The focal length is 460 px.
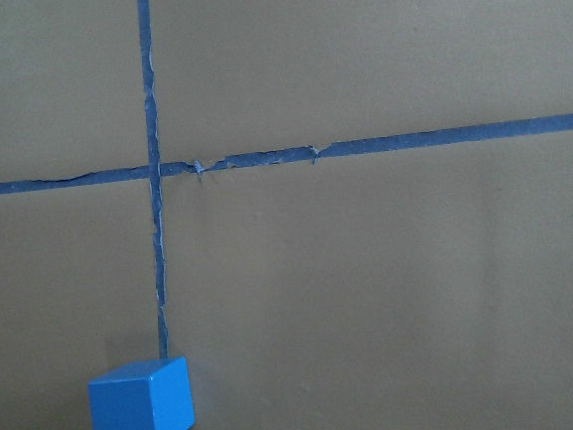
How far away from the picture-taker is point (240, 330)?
33.4 cm

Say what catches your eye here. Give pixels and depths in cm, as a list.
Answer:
- blue block [140, 404]: 29.6 cm

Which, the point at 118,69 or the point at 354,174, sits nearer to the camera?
the point at 354,174

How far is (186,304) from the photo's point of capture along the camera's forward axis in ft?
1.134

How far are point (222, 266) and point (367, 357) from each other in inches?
4.75

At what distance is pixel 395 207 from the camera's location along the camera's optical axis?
1.014 ft

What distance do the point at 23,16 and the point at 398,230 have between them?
36.0 centimetres

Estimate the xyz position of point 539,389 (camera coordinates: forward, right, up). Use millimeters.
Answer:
(285, 157, -109)

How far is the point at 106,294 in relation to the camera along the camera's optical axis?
36.3cm

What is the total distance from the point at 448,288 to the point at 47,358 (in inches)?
12.52

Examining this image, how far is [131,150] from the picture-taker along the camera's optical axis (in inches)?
14.20

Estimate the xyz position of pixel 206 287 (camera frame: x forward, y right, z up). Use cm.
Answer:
(34.2, -6.0, -5.4)

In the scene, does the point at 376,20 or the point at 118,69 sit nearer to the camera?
the point at 376,20

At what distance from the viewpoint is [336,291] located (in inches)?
12.52

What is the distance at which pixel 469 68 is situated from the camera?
0.300 metres

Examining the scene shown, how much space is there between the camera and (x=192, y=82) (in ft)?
1.146

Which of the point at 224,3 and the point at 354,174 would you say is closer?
the point at 354,174

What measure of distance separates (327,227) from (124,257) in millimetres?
162
